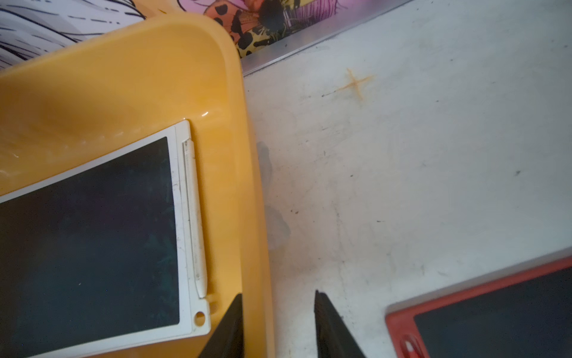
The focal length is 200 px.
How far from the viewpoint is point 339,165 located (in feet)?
0.498

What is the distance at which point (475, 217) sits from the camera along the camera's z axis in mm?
129

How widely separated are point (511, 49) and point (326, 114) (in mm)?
142

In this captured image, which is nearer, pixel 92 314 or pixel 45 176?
pixel 92 314

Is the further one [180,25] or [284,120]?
[284,120]

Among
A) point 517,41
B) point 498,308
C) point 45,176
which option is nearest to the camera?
point 498,308

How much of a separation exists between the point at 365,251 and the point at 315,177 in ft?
0.193

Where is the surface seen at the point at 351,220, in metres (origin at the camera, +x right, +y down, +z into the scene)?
(0.050, 0.022, 0.141)

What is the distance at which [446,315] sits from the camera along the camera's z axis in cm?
11.8

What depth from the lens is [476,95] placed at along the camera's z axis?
147 mm

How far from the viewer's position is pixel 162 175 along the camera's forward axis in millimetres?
171

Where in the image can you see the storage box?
(245, 154)

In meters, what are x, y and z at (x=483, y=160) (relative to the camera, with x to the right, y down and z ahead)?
(0.138, -0.017, 0.137)

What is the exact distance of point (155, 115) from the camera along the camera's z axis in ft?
0.570

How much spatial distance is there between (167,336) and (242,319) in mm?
104

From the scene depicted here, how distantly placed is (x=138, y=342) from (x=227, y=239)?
93 mm

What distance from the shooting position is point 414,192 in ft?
0.454

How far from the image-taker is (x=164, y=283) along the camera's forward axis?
0.492ft
